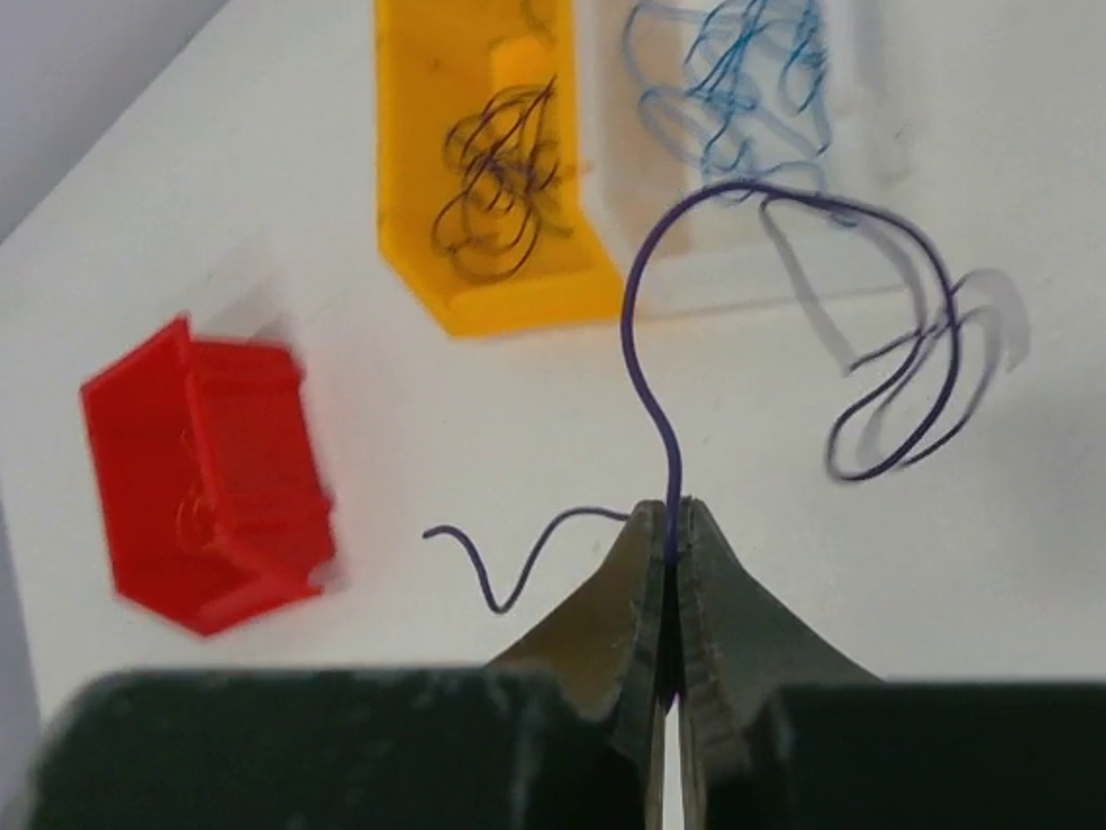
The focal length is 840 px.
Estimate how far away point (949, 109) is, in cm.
35.8
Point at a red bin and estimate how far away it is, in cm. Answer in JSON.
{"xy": [207, 469], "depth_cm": 47.5}
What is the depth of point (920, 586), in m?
0.359
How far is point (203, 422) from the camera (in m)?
0.483
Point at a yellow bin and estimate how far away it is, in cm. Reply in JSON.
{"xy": [492, 249], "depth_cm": 45.2}
